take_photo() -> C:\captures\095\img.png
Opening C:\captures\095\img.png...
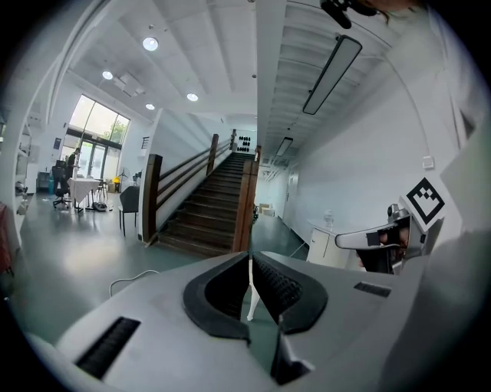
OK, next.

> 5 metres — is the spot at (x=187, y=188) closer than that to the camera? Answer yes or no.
yes
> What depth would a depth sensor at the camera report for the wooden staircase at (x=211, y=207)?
around 2.06 metres
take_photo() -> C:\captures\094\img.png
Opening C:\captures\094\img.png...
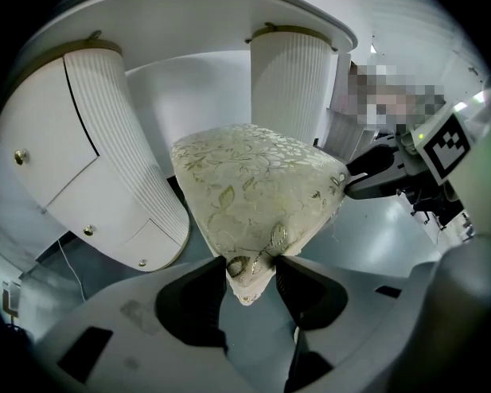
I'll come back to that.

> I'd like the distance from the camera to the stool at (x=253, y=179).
around 0.12 metres
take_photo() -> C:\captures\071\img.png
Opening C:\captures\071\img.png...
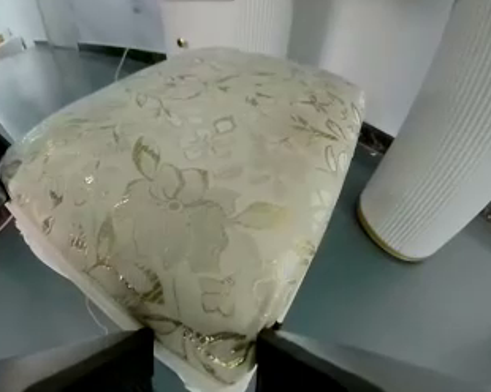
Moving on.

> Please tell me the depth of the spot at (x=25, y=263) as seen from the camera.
around 0.44 metres
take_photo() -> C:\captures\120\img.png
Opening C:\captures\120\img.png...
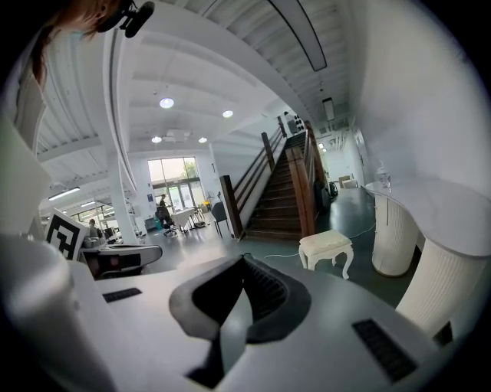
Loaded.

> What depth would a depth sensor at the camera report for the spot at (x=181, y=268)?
around 1.59 metres
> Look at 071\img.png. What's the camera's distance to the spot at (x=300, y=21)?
around 0.81 metres
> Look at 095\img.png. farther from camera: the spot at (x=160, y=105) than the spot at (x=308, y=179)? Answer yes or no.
yes
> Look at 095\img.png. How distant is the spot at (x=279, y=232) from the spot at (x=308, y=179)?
around 1.51 metres
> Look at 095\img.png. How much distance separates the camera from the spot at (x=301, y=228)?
around 2.45 metres
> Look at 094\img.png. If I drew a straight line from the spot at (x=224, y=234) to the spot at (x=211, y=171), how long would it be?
around 0.07 metres
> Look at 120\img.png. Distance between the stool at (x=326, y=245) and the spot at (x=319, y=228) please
around 1.29 metres
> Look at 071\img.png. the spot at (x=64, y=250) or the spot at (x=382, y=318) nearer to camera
the spot at (x=64, y=250)
